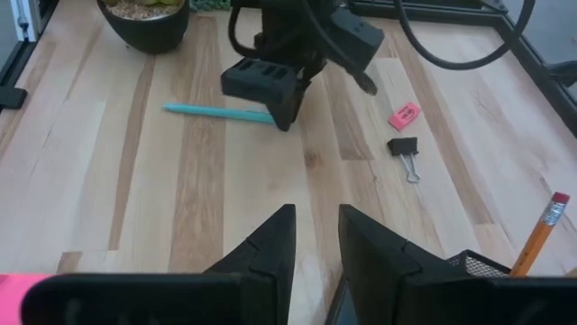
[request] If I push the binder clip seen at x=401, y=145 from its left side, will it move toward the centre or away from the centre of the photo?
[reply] Away from the centre.
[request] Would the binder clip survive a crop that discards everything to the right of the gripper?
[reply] No.
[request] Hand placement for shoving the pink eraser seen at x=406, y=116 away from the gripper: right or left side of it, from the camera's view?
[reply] Left.
